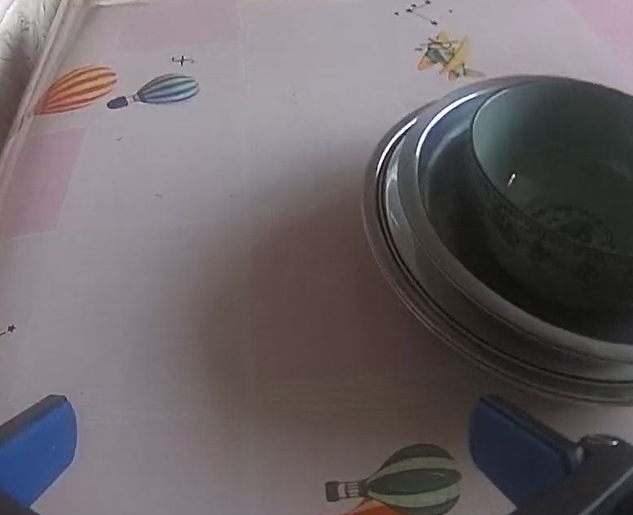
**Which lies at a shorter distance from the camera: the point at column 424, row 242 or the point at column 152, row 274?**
the point at column 424, row 242

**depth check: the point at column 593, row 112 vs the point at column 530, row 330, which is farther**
the point at column 593, row 112

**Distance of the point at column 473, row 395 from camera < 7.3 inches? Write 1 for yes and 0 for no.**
0

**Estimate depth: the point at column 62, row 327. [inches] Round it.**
approximately 10 inches

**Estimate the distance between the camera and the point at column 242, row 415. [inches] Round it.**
approximately 9 inches

